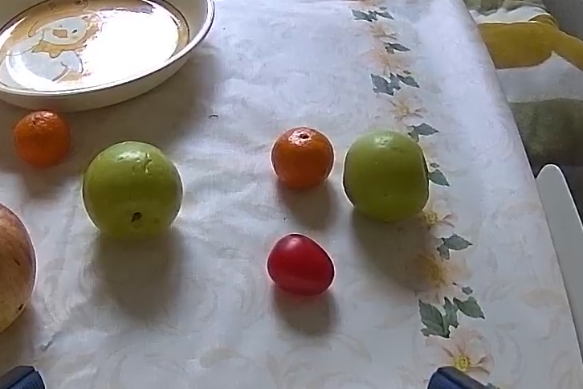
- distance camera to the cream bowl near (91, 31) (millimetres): 448
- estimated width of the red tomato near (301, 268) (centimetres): 3
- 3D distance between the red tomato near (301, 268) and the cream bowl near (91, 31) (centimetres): 27
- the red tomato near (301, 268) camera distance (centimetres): 30
